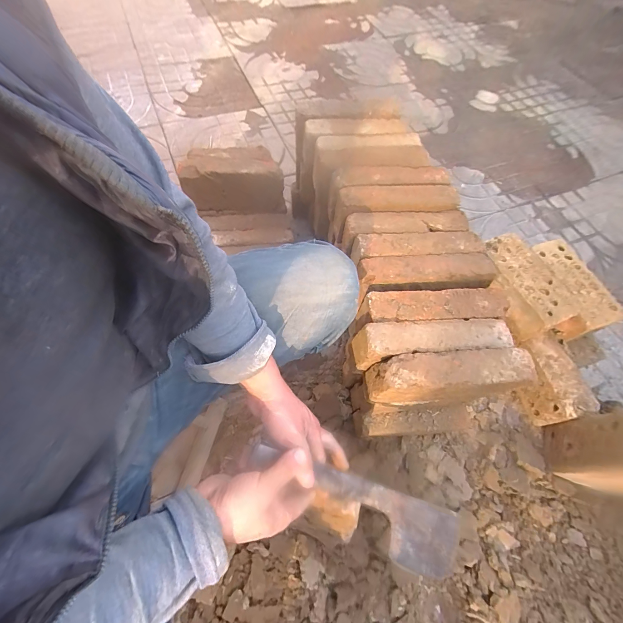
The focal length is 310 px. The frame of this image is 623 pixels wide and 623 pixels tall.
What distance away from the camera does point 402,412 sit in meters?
0.632

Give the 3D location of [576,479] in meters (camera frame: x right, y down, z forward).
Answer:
(0.556, 0.352, 0.657)

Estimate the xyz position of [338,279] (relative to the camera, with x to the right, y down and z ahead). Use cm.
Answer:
(3.3, -4.0, 39.5)

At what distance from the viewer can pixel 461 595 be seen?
579 millimetres

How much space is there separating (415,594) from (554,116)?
2.124 metres

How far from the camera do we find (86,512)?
0.209 meters

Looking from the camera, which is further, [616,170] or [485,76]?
[485,76]

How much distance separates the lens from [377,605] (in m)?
0.554

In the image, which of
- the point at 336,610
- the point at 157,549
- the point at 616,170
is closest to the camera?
the point at 157,549

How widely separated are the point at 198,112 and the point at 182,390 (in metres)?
1.325

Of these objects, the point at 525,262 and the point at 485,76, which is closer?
the point at 525,262

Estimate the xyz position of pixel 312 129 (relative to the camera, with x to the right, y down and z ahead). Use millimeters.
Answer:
(2, -409, 703)

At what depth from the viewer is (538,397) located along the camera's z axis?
74.4 centimetres

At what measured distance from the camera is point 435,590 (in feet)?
1.944

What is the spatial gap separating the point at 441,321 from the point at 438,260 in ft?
0.398

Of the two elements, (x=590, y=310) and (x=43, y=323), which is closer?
(x=43, y=323)

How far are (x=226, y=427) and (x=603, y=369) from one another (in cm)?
102.9

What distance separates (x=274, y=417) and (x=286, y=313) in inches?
4.83

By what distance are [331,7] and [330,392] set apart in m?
2.269

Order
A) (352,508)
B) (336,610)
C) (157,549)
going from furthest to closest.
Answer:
(336,610)
(352,508)
(157,549)

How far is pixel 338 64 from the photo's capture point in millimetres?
1545

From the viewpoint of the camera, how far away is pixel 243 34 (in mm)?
1688

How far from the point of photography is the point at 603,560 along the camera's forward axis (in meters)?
0.637
